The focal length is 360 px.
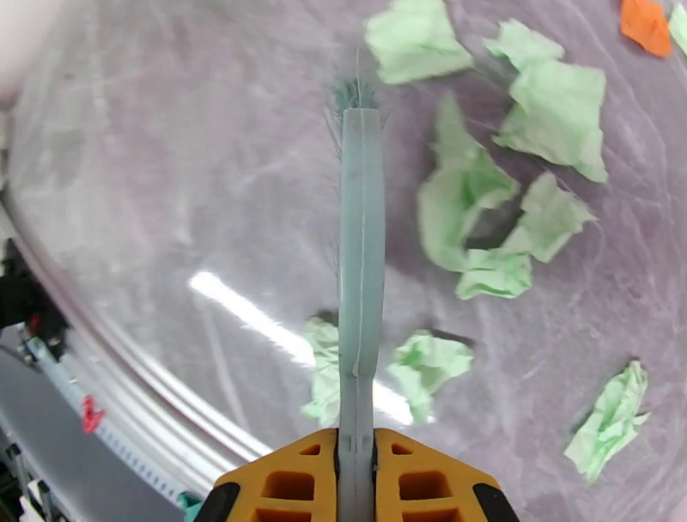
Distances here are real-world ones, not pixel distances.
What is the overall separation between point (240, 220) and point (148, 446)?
0.884 ft

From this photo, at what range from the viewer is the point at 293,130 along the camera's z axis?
0.239 metres

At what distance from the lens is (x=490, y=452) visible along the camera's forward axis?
236mm

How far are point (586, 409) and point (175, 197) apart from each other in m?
0.367

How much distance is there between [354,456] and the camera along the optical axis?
0.236 ft

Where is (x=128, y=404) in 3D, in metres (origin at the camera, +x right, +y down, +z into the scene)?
(-0.232, 0.147, 0.297)

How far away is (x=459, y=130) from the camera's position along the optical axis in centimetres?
21.9

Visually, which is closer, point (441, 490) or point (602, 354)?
point (441, 490)

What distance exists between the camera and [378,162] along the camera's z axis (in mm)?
79

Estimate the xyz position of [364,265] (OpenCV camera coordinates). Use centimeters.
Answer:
(0.3, 0.1, 7.5)

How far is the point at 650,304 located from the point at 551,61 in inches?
7.76

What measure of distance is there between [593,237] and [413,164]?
0.453 ft

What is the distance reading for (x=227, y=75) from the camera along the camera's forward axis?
0.796 feet

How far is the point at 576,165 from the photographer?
8.13 inches

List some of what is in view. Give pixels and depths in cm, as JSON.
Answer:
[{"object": "green hand brush", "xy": [361, 257], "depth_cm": 7.5}]

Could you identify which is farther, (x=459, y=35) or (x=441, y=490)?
(x=459, y=35)

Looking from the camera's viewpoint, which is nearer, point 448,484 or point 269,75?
point 448,484

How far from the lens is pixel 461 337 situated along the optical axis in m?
0.233
